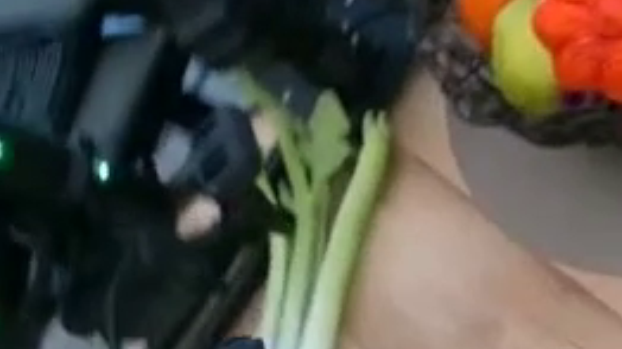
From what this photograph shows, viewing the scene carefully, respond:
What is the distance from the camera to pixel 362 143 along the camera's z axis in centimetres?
62.0

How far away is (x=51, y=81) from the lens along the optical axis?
97.4 cm

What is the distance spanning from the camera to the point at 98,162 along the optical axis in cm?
46.8

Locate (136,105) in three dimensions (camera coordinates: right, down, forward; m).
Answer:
(-0.177, -0.070, 0.874)

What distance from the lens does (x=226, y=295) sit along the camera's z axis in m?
0.690

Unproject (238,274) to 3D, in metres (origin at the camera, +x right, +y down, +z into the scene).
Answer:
(-0.059, 0.087, 0.687)

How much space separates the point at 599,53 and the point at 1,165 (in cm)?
29.8

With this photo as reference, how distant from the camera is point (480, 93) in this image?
1.418 ft

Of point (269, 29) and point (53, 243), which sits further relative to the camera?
point (269, 29)

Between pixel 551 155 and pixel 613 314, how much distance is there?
12.2cm

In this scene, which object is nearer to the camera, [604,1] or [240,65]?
[604,1]

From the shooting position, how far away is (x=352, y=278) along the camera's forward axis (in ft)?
1.966

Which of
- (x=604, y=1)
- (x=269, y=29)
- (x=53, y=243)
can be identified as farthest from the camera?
(x=269, y=29)

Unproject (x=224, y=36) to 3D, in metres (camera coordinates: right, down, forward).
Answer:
(-0.057, -0.096, 0.578)

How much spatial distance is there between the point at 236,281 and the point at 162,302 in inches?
9.82

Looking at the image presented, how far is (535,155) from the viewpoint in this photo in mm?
507

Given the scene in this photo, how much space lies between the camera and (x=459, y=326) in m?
0.503

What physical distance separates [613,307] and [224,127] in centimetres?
24.9

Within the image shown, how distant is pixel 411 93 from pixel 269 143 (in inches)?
6.15

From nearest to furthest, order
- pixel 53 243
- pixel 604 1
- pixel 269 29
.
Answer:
pixel 604 1 → pixel 53 243 → pixel 269 29

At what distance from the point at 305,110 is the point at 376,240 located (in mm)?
125

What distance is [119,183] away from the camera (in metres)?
0.471
